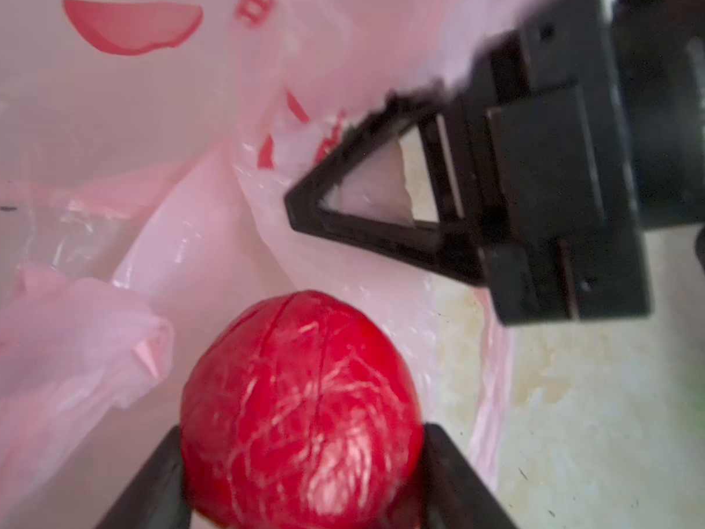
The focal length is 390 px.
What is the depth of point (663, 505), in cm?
23.4
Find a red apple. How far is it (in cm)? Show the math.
Location: (298, 412)
Edge pixels: (207, 351), (394, 507)
Span in the image = √((394 − 207)² + (507 − 351)²) = 244 px
Actual span ≈ 4.7 cm
Depth = focal length × actual span / span in the image = 390 × 4.7 / 244 = 7.5 cm
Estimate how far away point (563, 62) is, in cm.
8.5
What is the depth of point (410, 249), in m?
0.135
